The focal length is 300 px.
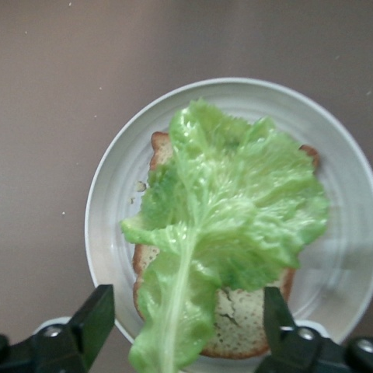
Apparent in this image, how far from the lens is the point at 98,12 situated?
0.278 metres

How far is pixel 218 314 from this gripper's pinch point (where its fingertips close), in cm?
3.8

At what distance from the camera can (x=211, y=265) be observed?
0.584 feet

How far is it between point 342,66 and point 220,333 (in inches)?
7.89

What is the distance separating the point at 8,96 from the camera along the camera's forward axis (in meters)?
0.303

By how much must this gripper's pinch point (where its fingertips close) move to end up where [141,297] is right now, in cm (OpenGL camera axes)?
(-3.0, -0.6, -1.8)

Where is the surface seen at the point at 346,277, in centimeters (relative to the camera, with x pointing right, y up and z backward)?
(9.7, -5.5, -17.5)

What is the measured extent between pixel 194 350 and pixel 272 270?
6.5 cm

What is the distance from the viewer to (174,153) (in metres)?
0.189

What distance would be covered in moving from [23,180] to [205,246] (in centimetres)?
20.0

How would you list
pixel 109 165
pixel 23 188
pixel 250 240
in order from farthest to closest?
1. pixel 23 188
2. pixel 109 165
3. pixel 250 240

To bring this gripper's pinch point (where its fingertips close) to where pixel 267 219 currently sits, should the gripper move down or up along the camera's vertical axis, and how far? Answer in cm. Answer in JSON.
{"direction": "up", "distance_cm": 4.1}

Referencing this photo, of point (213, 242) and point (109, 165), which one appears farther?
point (109, 165)

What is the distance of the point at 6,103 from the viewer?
0.303 m

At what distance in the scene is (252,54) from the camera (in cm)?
22.6

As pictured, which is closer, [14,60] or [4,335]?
[4,335]

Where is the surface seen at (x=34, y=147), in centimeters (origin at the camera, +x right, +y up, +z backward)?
(-14.0, 3.6, -28.7)

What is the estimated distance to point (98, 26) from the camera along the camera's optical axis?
27.6 centimetres

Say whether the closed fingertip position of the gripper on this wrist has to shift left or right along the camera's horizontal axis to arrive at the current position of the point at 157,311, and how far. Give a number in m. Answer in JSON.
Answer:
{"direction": "left", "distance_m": 0.019}

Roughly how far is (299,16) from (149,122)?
137 mm

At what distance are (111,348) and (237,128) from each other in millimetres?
195

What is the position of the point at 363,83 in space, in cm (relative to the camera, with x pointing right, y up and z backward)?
(12.2, 7.1, -19.8)

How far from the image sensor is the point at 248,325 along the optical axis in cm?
18.5

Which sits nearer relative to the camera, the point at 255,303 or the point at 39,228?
the point at 255,303

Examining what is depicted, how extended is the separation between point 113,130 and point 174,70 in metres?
0.071

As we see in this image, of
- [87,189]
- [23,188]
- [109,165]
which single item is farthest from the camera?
[23,188]

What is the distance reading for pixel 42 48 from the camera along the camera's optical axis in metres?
0.295
